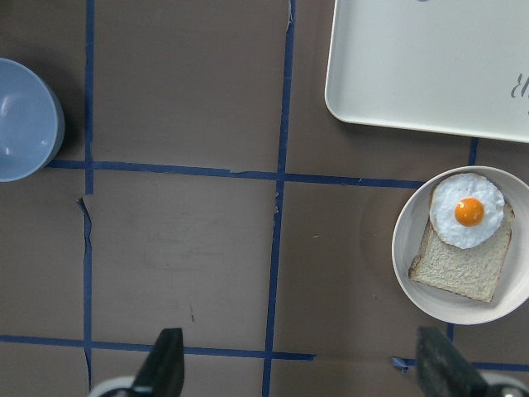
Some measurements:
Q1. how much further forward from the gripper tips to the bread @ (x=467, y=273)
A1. Around 316 millimeters.

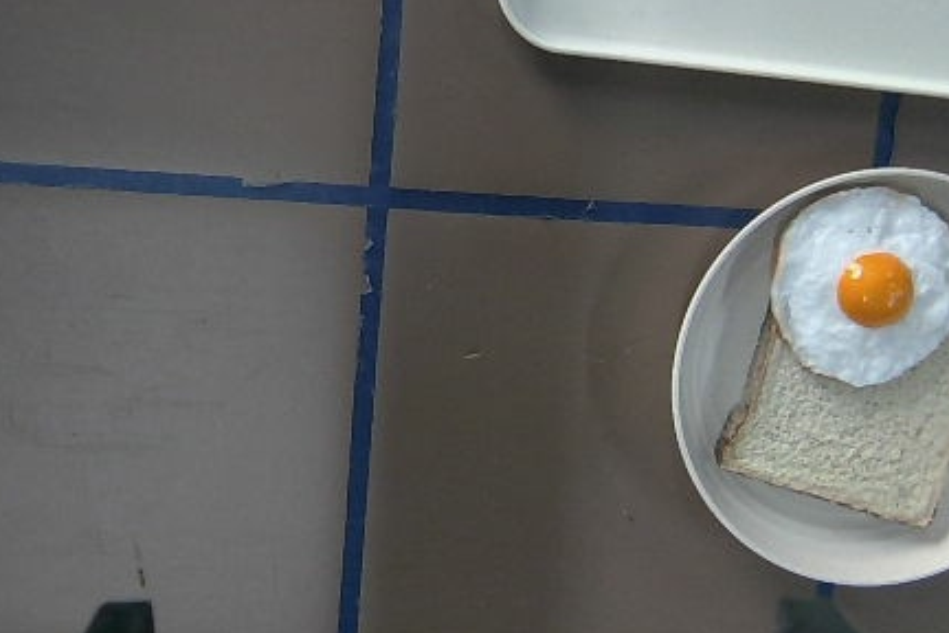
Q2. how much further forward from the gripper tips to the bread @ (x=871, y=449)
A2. Around 320 millimeters.

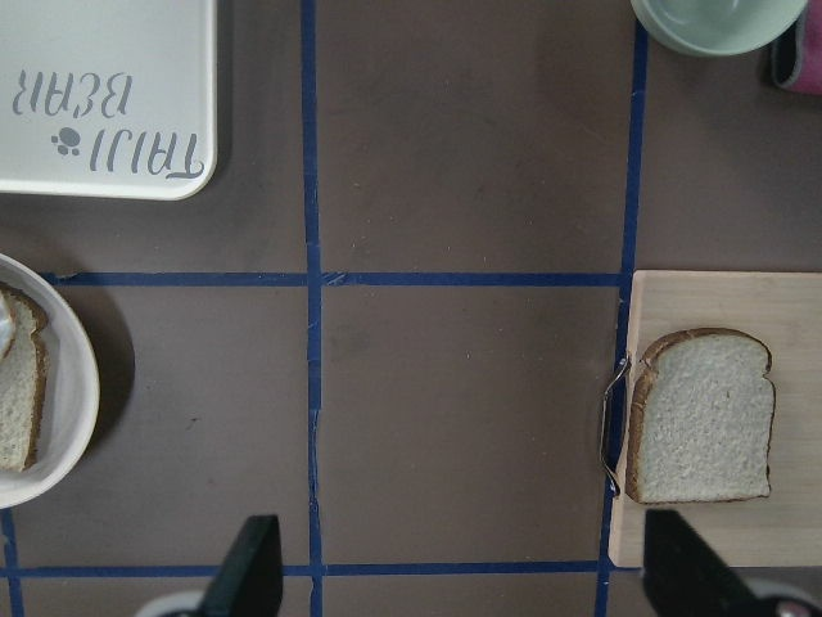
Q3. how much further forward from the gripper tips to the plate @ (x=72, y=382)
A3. Around 285 millimeters.

